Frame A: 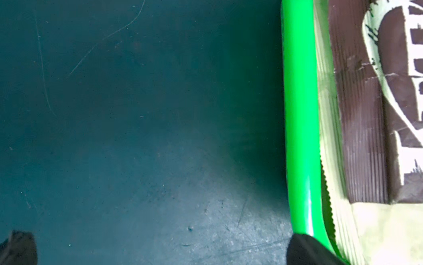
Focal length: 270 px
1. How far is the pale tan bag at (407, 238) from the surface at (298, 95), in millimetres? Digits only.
106
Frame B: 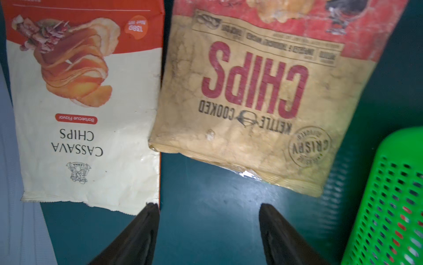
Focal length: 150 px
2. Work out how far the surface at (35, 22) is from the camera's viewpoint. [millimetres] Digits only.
166
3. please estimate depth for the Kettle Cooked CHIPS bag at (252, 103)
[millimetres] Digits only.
160
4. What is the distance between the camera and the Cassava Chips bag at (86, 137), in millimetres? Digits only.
178
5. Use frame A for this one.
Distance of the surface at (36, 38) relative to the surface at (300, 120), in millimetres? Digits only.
223
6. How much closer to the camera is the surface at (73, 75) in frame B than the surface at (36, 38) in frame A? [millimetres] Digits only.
46
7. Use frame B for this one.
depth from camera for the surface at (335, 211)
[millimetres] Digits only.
185
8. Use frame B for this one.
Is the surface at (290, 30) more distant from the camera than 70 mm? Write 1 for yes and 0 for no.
1
